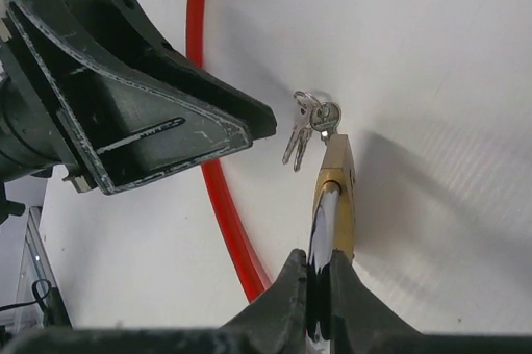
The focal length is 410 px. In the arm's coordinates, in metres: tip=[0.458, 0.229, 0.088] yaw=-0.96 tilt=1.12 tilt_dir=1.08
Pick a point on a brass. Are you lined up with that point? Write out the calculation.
Brass: at (337, 169)
Going straight down, the gripper lands at: (417, 249)
Gap right in the picture ~ -0.001 m
Gap up in the picture ~ 0.034 m
Picture right, in the arm's axes = (cos(yaw), sin(yaw)) = (cos(-0.96), sin(-0.96)) = (0.574, -0.819)
Picture up, in the arm's axes = (-sin(yaw), cos(yaw)) = (0.819, 0.574)
Move = gap right * picture right + gap up * picture up = -0.001 * (0.574, -0.819) + 0.034 * (0.819, 0.574) = (0.027, 0.020) m
Target = tip + move = (0.458, 0.229) + (0.027, 0.020) = (0.485, 0.249) m
Length of the move = sqrt(0.027**2 + 0.020**2) = 0.034 m
Lined up (within 0.02 m)? 0.034 >= 0.02, so no
